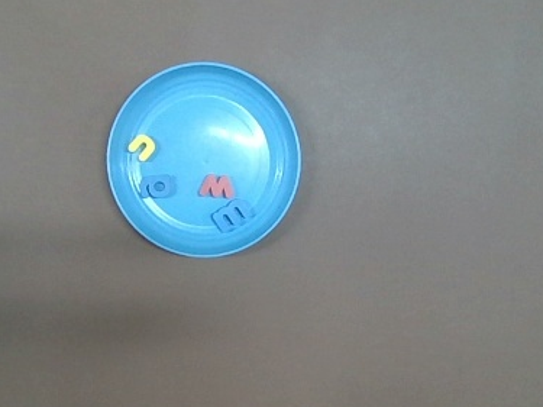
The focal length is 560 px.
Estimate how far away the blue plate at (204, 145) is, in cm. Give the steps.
Real span ≈ 19.8 cm
Opposite edges: (204, 63), (204, 257)
Span in the image = 257 - 63 = 194 px
Distance from the camera = focal length · real span / span in the image = 560 · 19.8 / 194 = 57.2 cm
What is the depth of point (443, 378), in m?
0.63
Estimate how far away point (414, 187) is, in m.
0.60
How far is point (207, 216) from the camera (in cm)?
59.7
